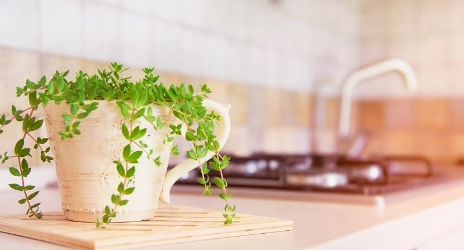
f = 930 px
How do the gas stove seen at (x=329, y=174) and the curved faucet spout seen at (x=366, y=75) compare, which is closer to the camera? the gas stove
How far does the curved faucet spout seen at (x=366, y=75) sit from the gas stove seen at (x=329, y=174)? Around 0.63 m.
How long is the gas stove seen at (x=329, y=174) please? Looks like 0.49 m.
